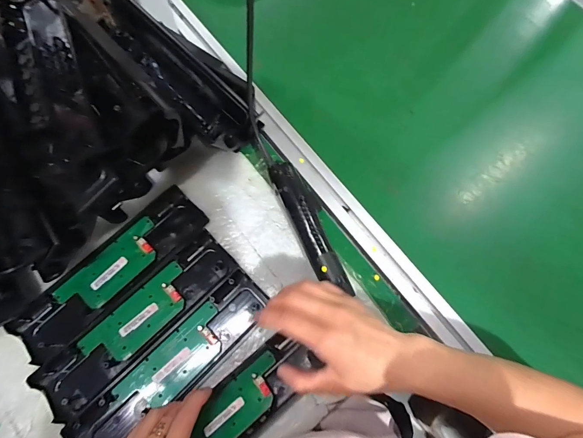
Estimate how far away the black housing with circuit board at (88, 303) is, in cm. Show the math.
Endpoints: (25, 345), (194, 203)
Real size ≈ 27.3 cm
Size in the image = √((194 − 25)² + (345 − 203)²) = 221 px
Focal length ≈ 340 px
Distance from the camera = focal length × real size / size in the image = 340 × 27.3 / 221 = 42.0 cm
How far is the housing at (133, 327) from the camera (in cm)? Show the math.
Endpoints: (48, 403), (220, 244)
Real size ≈ 27.6 cm
Size in the image = √((220 − 48)² + (403 − 244)²) = 234 px
Distance from the camera = focal length × real size / size in the image = 340 × 27.6 / 234 = 40.1 cm
